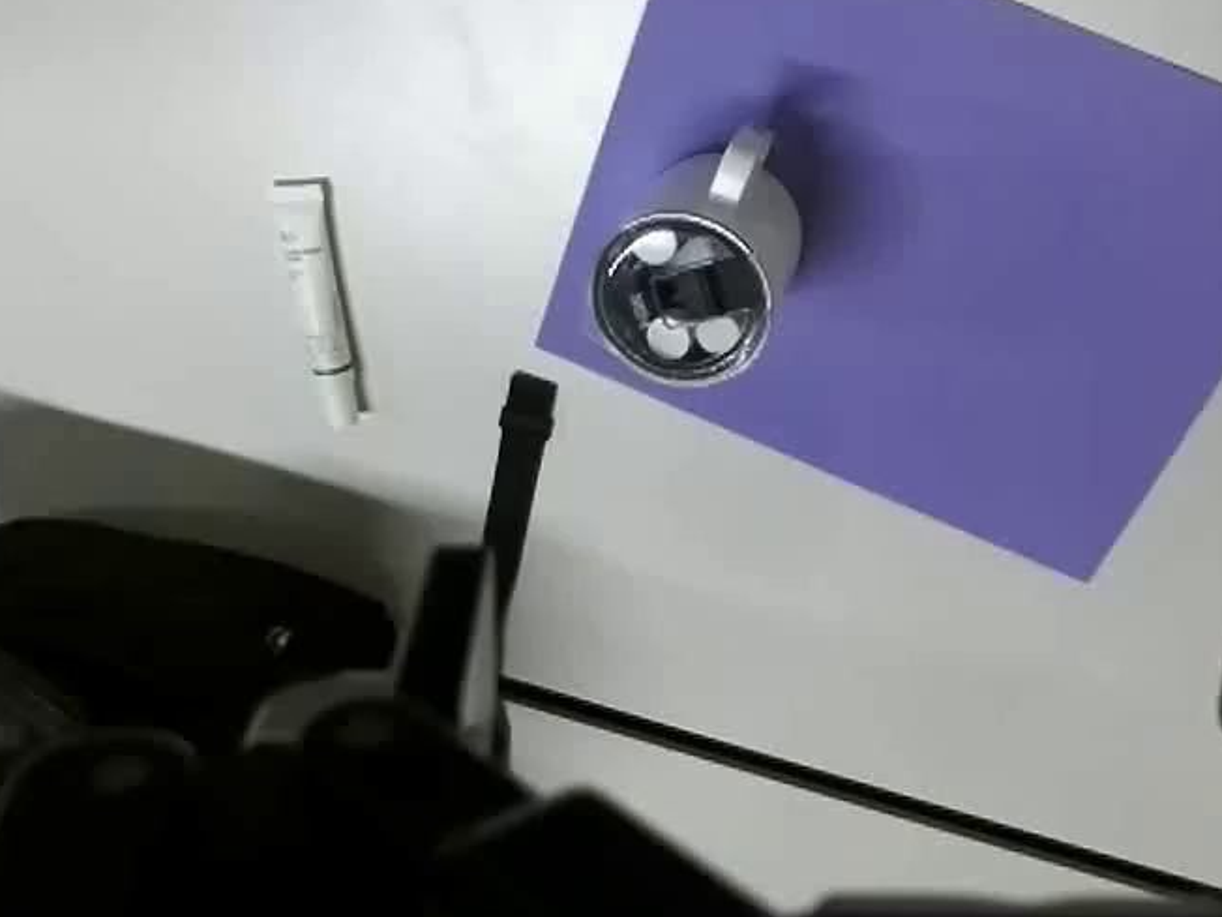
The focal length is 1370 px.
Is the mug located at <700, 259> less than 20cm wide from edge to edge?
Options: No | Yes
Yes

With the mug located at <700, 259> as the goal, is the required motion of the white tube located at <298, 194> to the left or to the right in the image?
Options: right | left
right

